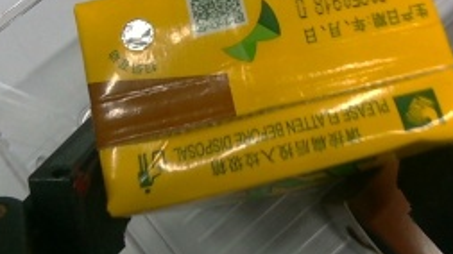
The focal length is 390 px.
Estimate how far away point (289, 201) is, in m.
0.173
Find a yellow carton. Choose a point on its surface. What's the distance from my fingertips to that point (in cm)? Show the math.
Where the fingertips would meet: pixel (271, 140), depth ≈ 11.2 cm
Yellow carton: pixel (271, 72), depth ≈ 6.9 cm
Ahead = object depth - fingertip depth = 6.9 - 11.2 = -4.3 cm
Right of the fingertips ≈ -0.4 cm
Down from the fingertips ≈ -1.5 cm
Distance = √(ahead² + right² + down²) = √((-4.3)² + (-0.4)² + (-1.5)²) = 4.6 cm
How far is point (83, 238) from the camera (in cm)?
6.9
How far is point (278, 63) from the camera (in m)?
0.070
